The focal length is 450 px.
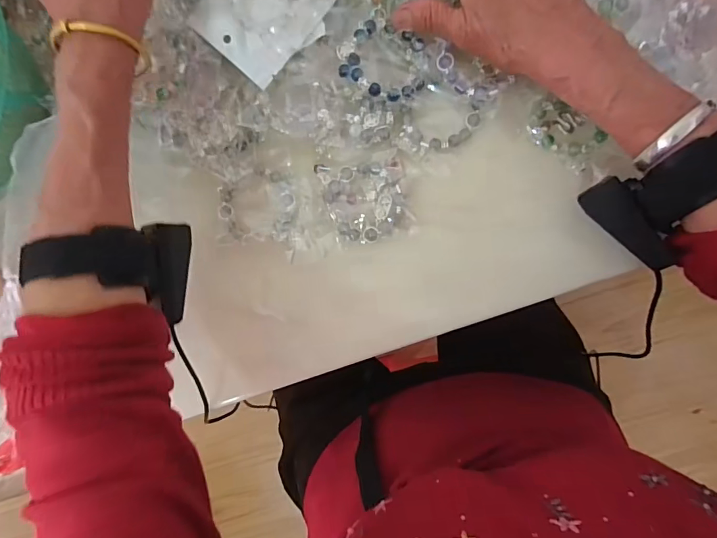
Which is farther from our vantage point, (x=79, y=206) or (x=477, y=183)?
(x=477, y=183)

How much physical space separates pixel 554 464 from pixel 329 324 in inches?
7.52

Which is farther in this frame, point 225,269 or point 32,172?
point 225,269

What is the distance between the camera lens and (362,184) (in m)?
0.348

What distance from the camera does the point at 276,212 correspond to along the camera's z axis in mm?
360

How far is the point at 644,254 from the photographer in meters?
0.301

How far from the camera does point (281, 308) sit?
0.363 meters

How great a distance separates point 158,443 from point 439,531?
171 millimetres

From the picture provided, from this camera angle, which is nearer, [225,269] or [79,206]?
[79,206]

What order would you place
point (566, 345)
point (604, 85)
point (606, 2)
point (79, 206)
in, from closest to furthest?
point (79, 206), point (604, 85), point (606, 2), point (566, 345)

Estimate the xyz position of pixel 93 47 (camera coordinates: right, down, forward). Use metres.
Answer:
(-0.149, -0.125, 0.252)

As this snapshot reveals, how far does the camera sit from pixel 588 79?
27.8 cm

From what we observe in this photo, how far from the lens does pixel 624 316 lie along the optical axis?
1109 millimetres

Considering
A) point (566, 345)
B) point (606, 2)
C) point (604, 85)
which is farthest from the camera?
point (566, 345)

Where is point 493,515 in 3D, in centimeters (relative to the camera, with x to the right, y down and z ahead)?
(8.1, 14.7, 26.7)

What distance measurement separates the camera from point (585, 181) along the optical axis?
330mm

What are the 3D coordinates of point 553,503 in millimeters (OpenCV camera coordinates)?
(115, 138, 264)

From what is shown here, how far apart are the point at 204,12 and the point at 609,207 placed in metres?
0.314

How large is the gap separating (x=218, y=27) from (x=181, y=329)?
0.227 meters

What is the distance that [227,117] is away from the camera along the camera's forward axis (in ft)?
1.139

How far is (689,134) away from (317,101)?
24.5cm

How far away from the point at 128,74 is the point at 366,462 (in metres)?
0.352

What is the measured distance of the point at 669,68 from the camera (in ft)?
0.995
